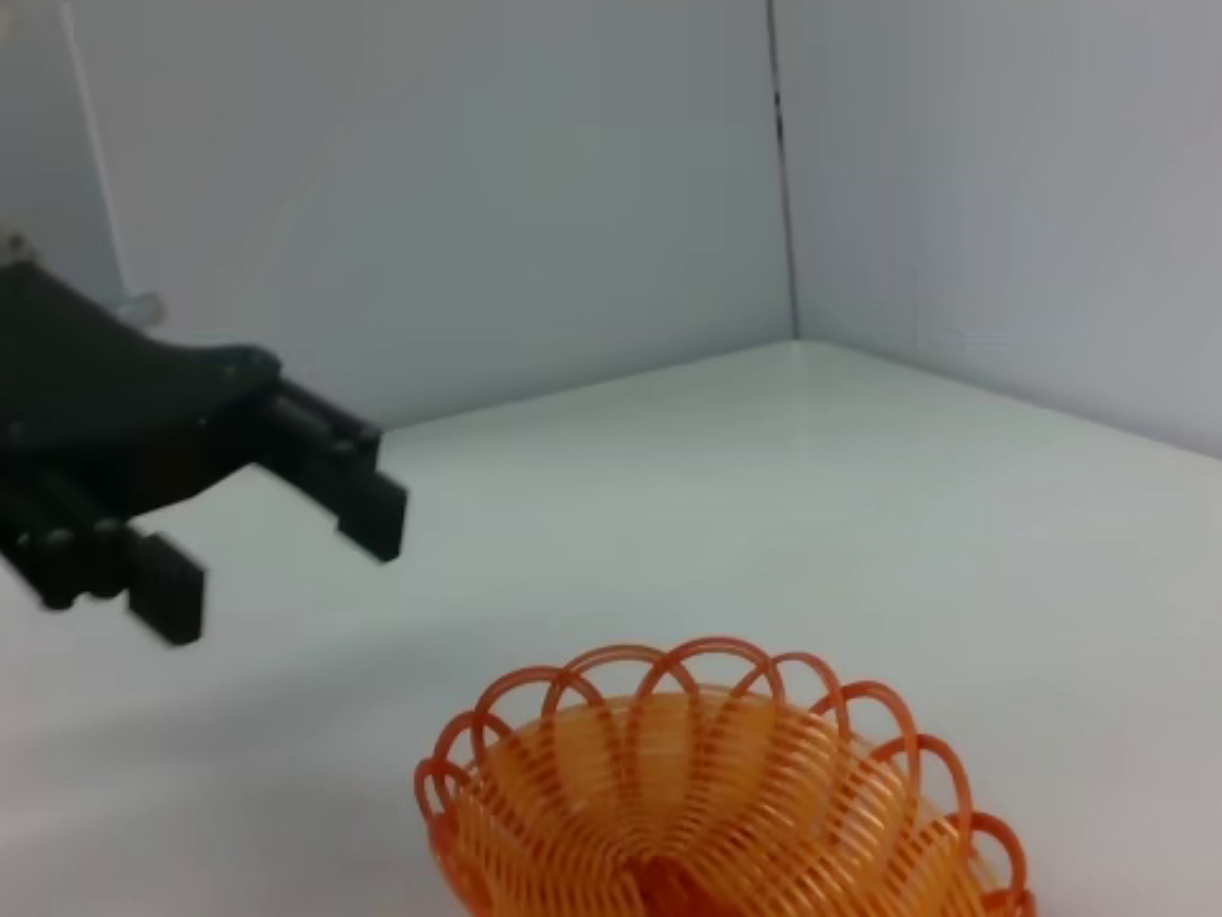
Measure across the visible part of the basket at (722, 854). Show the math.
Physical span ≈ 12.7 cm
Opposite edges: (428, 828), (1007, 828)
Span in pixels = 1007 - 428 = 579 px
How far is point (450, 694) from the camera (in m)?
0.518
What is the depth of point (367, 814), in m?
0.449
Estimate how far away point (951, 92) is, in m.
0.760
